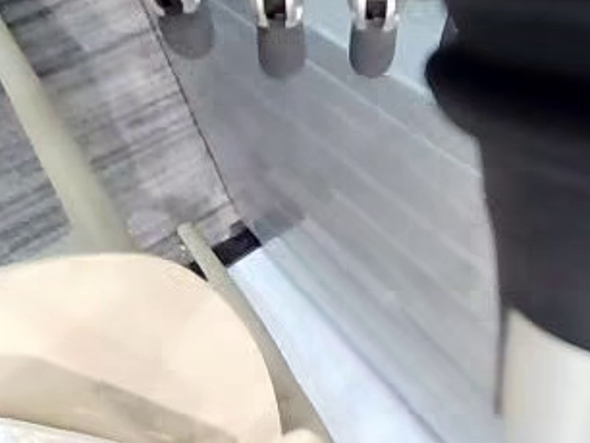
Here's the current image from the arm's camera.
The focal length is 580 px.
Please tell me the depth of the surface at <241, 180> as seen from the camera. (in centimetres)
around 78.7 centimetres

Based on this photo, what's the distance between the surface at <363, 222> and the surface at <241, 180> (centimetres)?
around 31.0 centimetres

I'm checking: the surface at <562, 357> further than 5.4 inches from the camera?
no

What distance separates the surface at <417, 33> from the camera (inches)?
around 12.2 inches

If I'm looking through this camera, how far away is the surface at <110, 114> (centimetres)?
around 72.4 centimetres

